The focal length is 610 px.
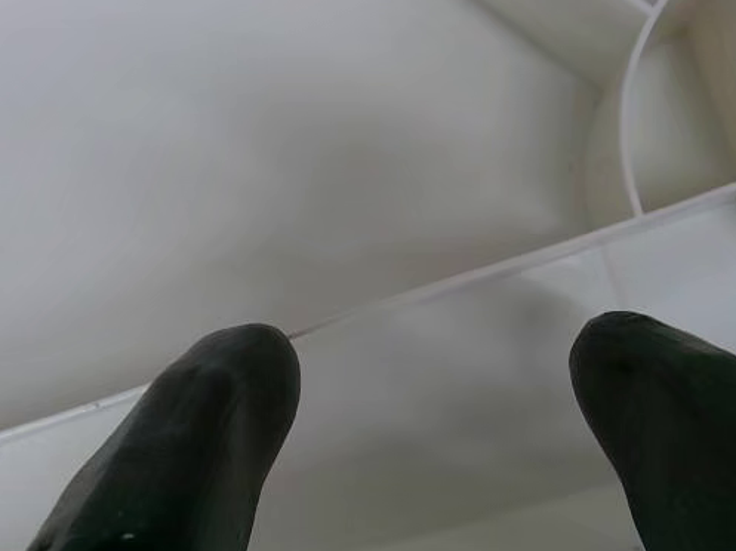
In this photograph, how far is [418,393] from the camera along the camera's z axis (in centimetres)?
12.4

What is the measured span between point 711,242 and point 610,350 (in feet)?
0.178

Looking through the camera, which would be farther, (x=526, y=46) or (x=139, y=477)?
(x=526, y=46)

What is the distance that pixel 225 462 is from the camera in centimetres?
6.6

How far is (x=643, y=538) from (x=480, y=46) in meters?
0.120

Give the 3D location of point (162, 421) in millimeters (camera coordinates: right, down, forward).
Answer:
(-23, 16, 66)

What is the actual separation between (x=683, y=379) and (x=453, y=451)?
5.8 cm

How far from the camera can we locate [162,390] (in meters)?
0.072

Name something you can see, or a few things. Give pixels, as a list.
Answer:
- underside [439,283]

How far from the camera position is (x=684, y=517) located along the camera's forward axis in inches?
2.64

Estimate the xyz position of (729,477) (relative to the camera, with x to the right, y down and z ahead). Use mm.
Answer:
(38, 21, 60)

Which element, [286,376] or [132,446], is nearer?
[132,446]

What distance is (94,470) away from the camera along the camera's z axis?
0.063m

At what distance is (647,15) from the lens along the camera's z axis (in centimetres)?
11.2

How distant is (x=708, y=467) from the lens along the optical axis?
6.3 centimetres

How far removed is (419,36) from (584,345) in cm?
9.9

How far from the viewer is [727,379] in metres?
0.068

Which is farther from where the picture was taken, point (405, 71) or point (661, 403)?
point (405, 71)
